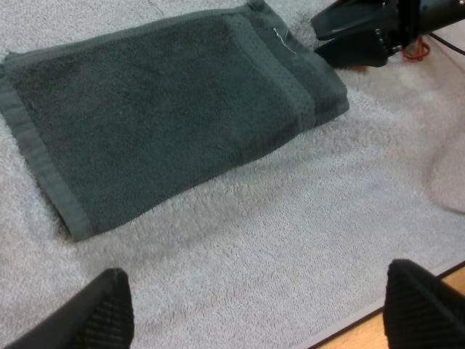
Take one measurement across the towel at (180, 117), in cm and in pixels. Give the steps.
True span ≈ 14.2 cm
Edge pixels: (137, 27), (210, 178)
Span in pixels = sqrt((210 - 137)^2 + (178 - 27)^2) = 168 px
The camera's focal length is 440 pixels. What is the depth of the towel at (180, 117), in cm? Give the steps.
Distance = focal length * true span / span in pixels = 440 * 14.2 / 168 = 37.2 cm
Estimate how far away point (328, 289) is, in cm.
37.6
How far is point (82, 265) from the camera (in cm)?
29.1
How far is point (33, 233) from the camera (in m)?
0.284
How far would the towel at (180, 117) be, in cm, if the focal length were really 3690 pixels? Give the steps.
Distance = focal length * true span / span in pixels = 3690 * 14.2 / 168 = 311.9 cm
